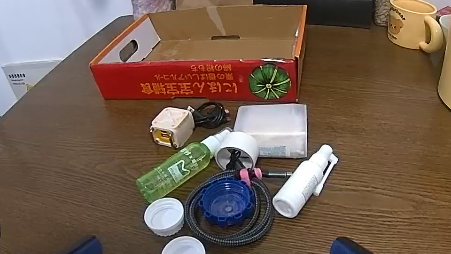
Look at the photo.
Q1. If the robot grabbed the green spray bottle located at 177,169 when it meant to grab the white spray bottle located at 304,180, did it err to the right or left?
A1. left

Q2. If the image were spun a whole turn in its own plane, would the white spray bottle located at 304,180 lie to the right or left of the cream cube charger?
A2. right

